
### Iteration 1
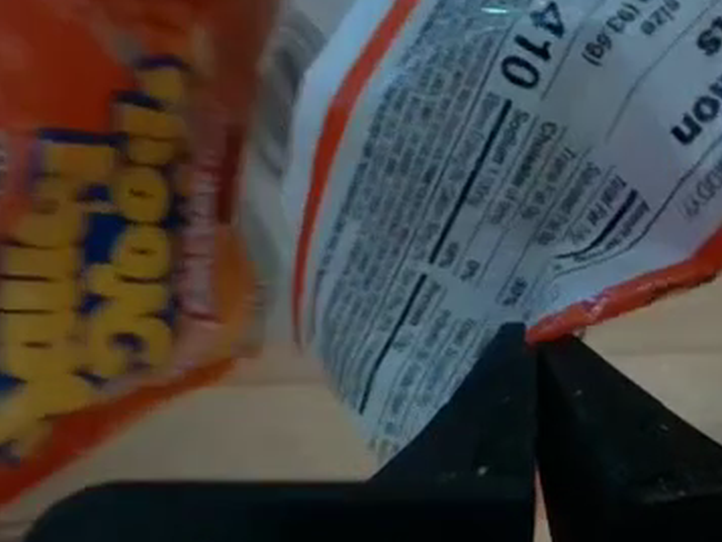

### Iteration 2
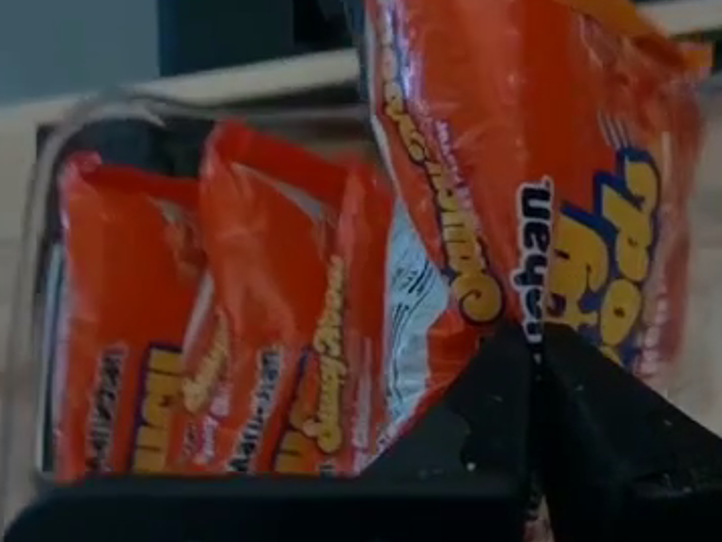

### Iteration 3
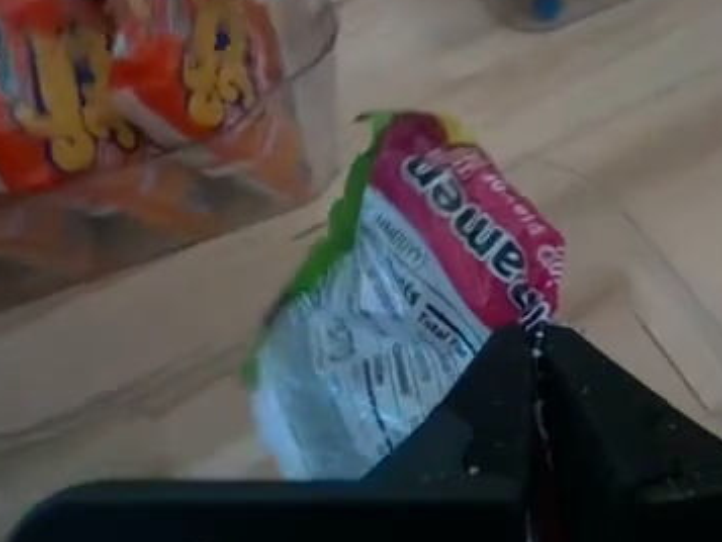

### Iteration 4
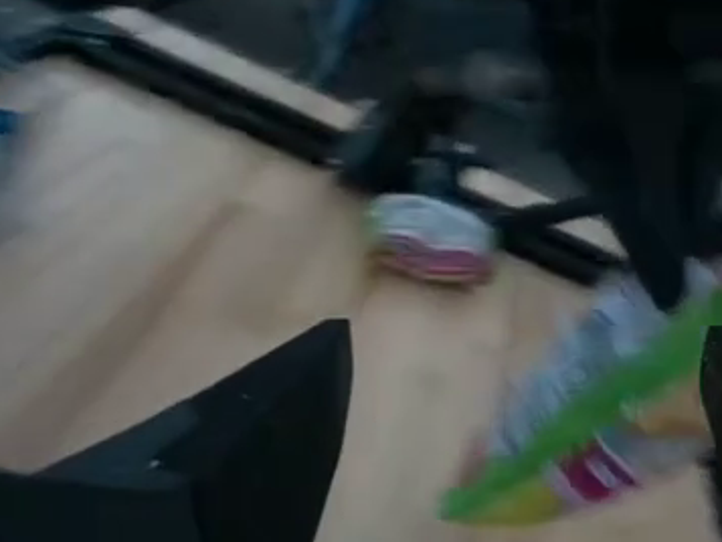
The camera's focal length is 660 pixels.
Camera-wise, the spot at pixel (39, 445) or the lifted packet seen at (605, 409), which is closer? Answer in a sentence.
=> The nearer one is the lifted packet seen at (605, 409).
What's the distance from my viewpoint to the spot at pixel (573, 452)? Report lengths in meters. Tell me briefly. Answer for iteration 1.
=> Around 0.071 m.
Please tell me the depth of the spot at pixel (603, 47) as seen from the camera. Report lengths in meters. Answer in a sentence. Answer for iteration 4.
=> The spot at pixel (603, 47) sits about 0.191 m away.
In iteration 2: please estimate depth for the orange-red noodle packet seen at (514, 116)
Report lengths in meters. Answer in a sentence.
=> That's 0.102 m.
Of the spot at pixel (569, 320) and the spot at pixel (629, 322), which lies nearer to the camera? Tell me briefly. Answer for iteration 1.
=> Should be the spot at pixel (569, 320).
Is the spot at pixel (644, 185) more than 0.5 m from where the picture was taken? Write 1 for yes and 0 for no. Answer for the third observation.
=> 0
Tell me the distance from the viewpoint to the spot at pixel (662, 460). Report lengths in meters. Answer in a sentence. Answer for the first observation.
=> It's roughly 0.059 m from the lens.
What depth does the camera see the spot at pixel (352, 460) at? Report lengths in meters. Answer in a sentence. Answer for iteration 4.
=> Its depth is about 0.446 m.
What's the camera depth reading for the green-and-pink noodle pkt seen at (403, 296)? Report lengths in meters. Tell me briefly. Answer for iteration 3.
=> Around 0.125 m.
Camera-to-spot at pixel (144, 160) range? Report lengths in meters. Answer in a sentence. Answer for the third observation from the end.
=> That's 0.301 m.
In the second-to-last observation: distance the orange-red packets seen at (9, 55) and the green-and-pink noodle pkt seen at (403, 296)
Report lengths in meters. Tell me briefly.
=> About 0.228 m.
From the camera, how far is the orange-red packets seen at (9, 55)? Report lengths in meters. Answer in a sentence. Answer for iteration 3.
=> I'd estimate 0.279 m.
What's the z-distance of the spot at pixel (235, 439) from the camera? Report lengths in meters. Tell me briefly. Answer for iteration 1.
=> 0.250 m, roughly.
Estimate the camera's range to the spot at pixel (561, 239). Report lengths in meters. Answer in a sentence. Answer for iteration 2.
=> Its depth is about 0.104 m.
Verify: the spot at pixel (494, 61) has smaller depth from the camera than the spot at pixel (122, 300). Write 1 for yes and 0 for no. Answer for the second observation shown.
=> 1
